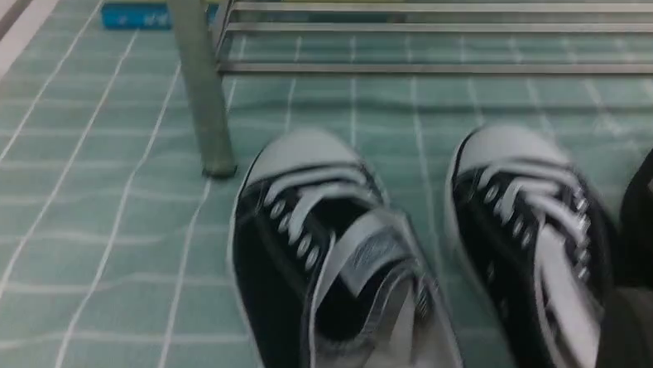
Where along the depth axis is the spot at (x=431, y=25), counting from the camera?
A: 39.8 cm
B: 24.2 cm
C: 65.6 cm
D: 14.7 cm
C
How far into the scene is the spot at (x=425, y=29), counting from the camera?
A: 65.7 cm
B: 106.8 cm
A
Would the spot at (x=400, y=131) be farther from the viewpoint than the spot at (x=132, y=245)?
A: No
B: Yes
B
